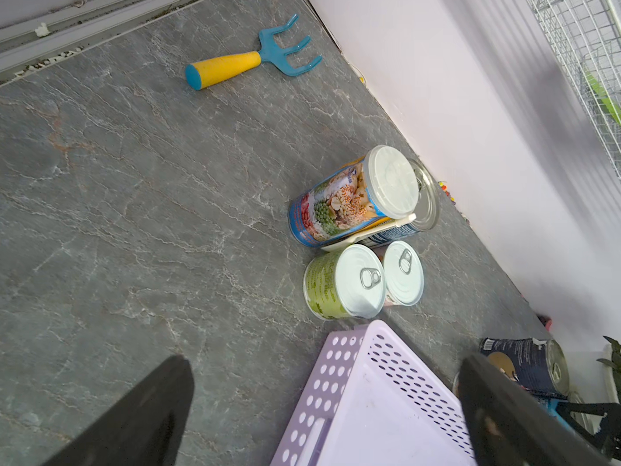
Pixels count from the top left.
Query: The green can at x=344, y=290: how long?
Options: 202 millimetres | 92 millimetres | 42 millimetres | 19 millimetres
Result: 92 millimetres
